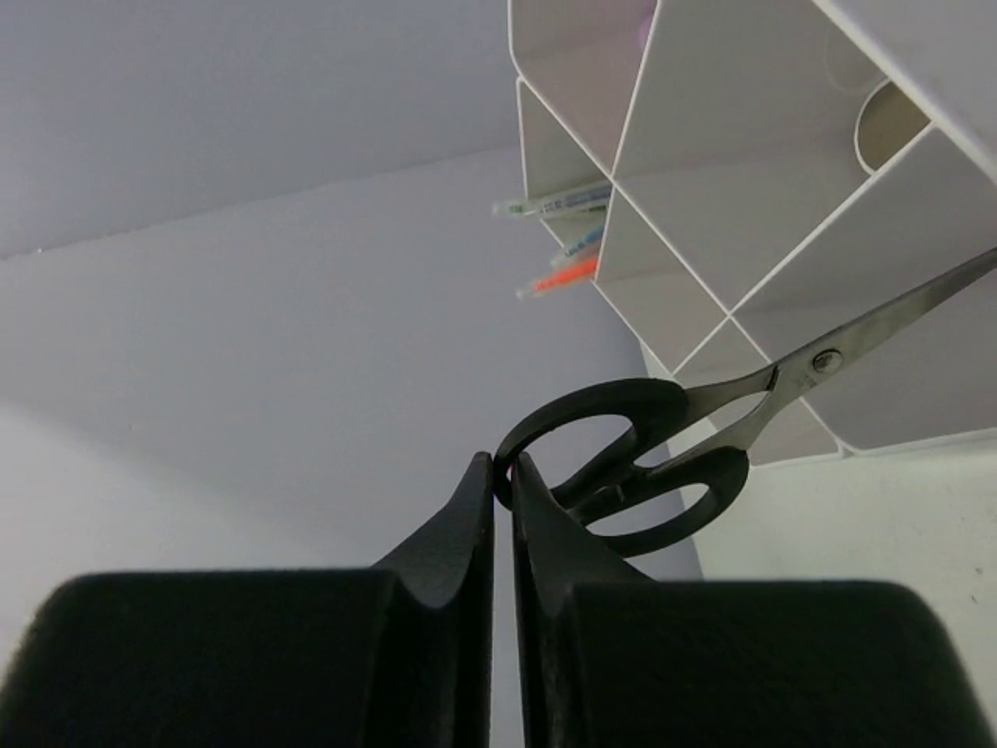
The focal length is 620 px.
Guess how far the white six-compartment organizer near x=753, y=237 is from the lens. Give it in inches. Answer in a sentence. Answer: The white six-compartment organizer near x=753, y=237 lies at roughly 7.1 in from the camera.
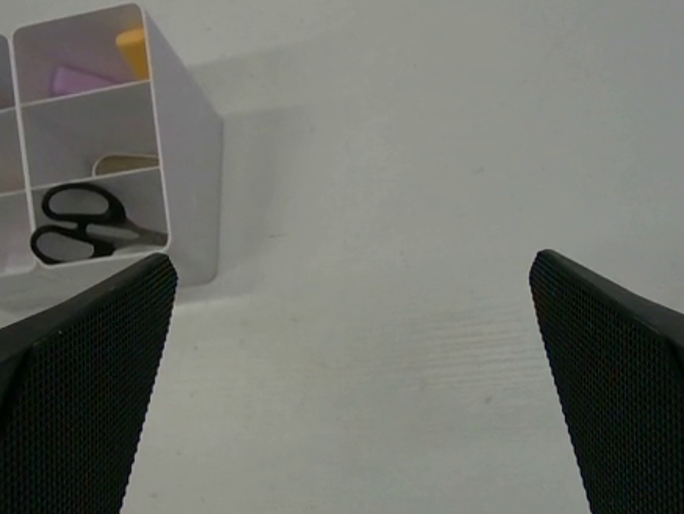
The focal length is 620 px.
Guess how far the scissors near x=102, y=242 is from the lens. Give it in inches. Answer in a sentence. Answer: The scissors near x=102, y=242 lies at roughly 15.9 in from the camera.
